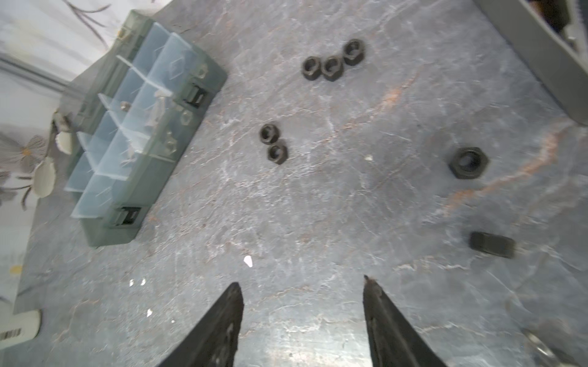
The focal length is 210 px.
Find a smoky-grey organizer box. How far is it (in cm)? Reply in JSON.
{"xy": [137, 142], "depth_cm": 28.3}
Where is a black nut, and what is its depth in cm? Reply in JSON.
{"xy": [470, 161], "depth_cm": 15.7}
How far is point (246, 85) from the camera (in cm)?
28.2
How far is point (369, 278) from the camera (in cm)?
17.4
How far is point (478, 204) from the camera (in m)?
0.154
